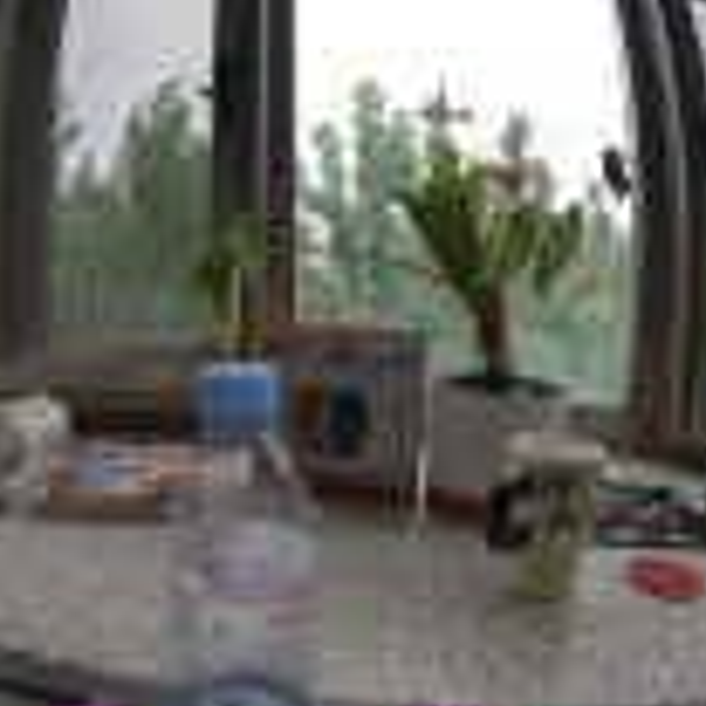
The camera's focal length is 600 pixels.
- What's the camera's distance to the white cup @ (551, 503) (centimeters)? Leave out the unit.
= 46.3
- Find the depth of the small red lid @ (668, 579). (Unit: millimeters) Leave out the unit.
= 512
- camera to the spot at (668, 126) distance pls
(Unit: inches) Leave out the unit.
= 36.5
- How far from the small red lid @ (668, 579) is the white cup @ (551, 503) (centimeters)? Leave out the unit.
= 19.0
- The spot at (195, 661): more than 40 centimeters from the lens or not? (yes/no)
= no
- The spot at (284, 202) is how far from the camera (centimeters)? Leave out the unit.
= 101.6
